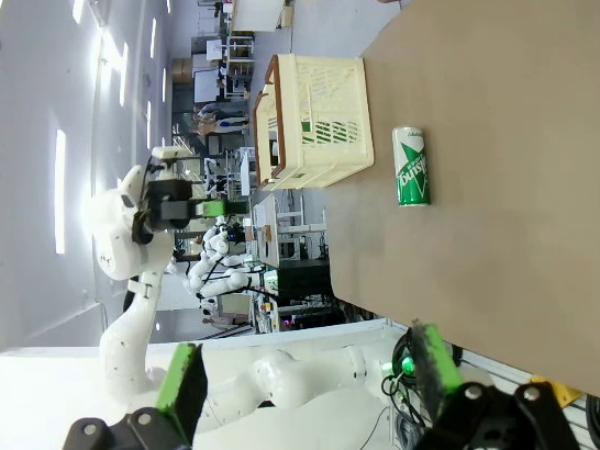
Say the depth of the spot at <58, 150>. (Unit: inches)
Roughly 115.5 in from the viewpoint.
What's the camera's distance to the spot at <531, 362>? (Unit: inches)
The depth is 16.3 in.
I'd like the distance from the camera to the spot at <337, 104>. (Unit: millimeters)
Close to 816 mm.
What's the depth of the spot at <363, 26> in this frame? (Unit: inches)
It's roughly 103.9 in from the lens.
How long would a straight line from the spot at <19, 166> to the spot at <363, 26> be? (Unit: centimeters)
Looks like 270.9 cm.
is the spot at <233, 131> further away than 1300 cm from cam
No
